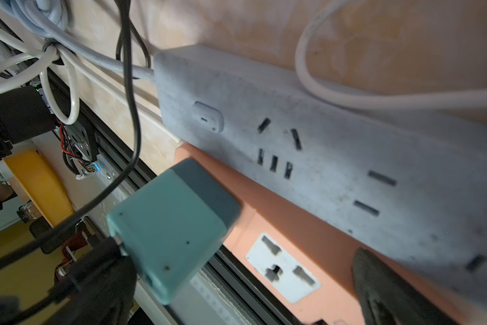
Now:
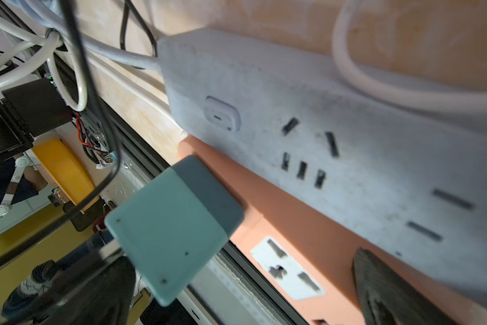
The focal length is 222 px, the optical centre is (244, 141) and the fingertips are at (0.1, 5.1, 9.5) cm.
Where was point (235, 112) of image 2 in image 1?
[219, 115]
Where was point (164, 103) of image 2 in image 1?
[153, 113]
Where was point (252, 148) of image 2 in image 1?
[233, 146]
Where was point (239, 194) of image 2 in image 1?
[233, 192]
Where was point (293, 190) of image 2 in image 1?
[267, 182]
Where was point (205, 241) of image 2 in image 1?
[205, 232]
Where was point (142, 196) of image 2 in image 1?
[143, 194]
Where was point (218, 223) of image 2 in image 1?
[217, 215]
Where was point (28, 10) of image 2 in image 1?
[25, 21]
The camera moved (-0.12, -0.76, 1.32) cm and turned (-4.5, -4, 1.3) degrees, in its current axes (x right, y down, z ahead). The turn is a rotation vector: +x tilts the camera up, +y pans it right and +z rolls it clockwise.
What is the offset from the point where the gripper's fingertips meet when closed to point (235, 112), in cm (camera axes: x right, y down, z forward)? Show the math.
Same point in image 1: (219, 115)
Lens distortion: small
Without the rotation = (219, 115) rotated by (4.5, 4, -1.3) degrees = (234, 98)
Disparity in y = 98 - 112 = -14 px
Pixels from centre = 98 - 141 = -43 px
Depth = (focal length × move down - pixels from centre × move ahead) / disparity = (222 × (-0.76) - (-43) × 1.32) / (-14) = (-168.72 - (-56.76)) / (-14) = -111.96 / (-14) = 8.0 cm
Right of the camera = (x - centre x) × depth / focal length = (235 - 244) × 8.0 / 222 = -0.3 cm
Down from the camera = (y - centre y) × depth / focal length = (112 - 141) × 8.0 / 222 = -1.0 cm
Offset = (right, down, depth) - fingertips = (-0.3, -1.0, 8.0) - (0.1, 5.1, 9.5) = (-0.4, -6.1, -1.5) cm
Would the fingertips close on that exact spot? no
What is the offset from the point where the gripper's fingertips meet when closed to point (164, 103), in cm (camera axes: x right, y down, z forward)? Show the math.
Same point in image 1: (153, 113)
Lens distortion: small
Without the rotation = (153, 113) rotated by (4.5, 4, -1.3) degrees = (169, 98)
Disparity in x = 169 - 164 = 5 px, too small to triangulate
Depth ≈ 16.0 cm
Right of the camera = (x - centre x) × depth / focal length = (164 - 244) × 16.0 / 222 = -5.8 cm
Down from the camera = (y - centre y) × depth / focal length = (103 - 141) × 16.0 / 222 = -2.7 cm
Offset = (right, down, depth) - fingertips = (-5.8, -2.7, 16.0) - (0.1, 5.1, 9.5) = (-5.9, -7.8, 6.5) cm
Would the fingertips close on that exact spot? no
